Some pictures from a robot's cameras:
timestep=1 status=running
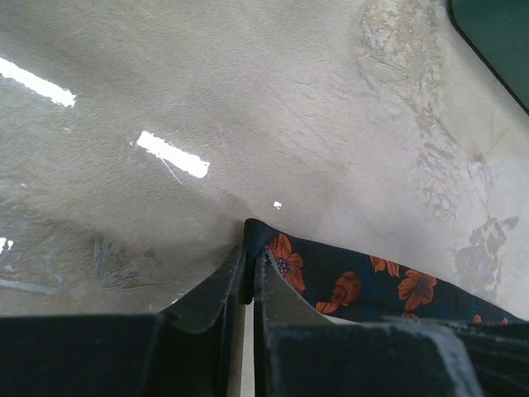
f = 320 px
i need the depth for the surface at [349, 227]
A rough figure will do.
20 cm
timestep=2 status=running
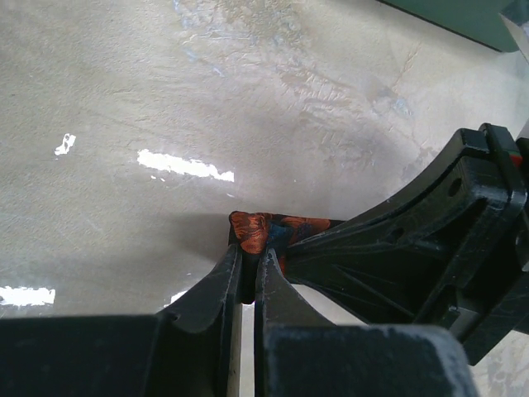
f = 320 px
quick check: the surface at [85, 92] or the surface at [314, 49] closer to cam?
The surface at [85, 92]
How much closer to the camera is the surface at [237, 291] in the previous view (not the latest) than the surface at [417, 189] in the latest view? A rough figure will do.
5 cm
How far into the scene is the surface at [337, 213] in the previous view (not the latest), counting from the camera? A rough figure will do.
20 cm
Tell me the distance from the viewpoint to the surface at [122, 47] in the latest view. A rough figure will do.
17 cm
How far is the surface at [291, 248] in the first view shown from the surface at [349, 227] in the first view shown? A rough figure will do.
5 cm
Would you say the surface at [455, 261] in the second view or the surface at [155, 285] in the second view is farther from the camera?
The surface at [155, 285] in the second view
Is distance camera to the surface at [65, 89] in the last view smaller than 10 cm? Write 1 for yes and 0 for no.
0
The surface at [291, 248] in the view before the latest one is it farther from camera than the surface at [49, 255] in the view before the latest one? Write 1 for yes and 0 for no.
1
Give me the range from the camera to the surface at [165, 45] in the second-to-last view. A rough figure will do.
13 cm
